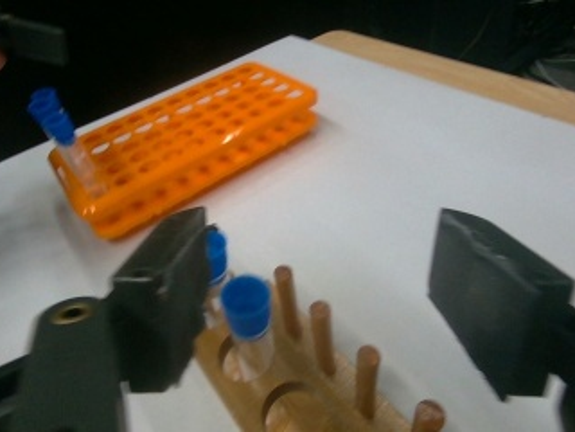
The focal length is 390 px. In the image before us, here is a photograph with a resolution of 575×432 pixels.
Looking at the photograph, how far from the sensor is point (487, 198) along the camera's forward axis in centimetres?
31.4

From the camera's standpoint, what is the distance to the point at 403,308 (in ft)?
0.834

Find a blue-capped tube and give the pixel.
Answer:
[248, 319]

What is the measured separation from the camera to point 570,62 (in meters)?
1.708

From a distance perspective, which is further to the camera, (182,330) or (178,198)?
(178,198)

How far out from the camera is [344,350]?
240 mm

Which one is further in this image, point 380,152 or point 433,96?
point 433,96

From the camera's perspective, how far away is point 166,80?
44.34 inches

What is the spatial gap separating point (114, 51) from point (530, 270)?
1122mm

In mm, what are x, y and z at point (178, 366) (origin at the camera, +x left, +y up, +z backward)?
(22, -30, -78)

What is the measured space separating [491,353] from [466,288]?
0.013 m

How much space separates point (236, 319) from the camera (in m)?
0.123

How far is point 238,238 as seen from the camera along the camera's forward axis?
1.051 feet

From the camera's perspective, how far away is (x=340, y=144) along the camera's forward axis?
0.394 m

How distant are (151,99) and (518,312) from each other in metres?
0.542

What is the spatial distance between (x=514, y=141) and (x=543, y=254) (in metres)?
0.136

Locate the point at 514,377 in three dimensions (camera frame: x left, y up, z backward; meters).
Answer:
(-0.041, -0.029, -0.071)

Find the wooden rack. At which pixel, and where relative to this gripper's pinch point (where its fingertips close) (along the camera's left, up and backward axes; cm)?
[322, 396], offset (-0.5, -5.8, -2.6)

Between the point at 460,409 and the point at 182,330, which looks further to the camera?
the point at 460,409
